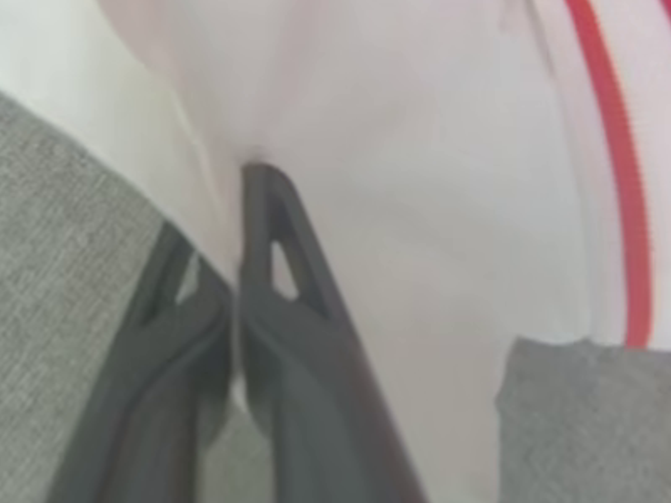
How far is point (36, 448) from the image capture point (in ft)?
0.54

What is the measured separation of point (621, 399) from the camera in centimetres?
15.6

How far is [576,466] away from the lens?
15.7 cm

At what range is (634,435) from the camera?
15.6 centimetres

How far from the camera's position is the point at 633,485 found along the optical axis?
15.7 centimetres

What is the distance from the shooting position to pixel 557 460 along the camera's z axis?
157 millimetres

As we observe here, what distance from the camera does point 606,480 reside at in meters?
0.16
